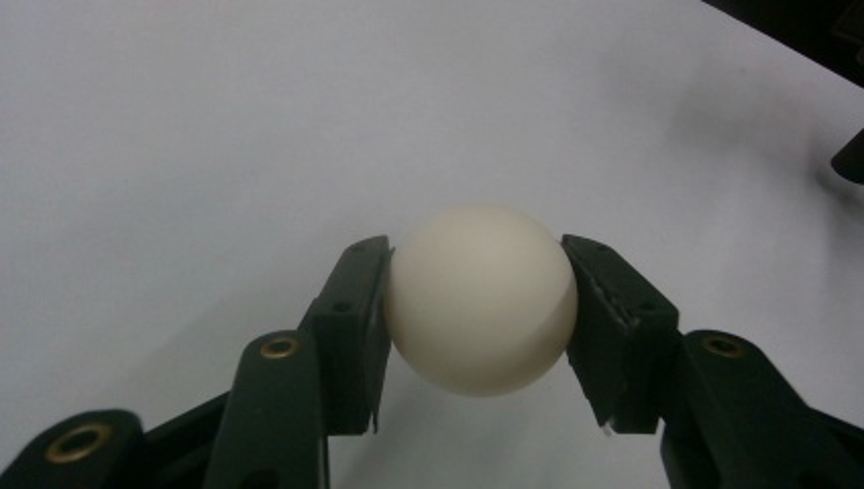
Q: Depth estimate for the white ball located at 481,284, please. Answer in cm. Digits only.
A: 7.0
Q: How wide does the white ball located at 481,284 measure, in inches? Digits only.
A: 1.3
